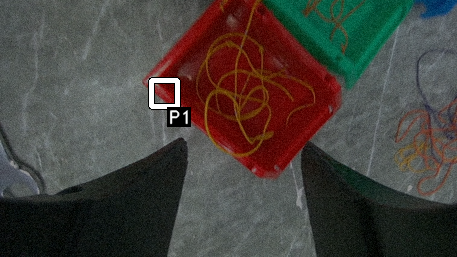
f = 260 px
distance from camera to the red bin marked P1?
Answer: 0.224 m
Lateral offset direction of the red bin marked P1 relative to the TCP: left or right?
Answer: left
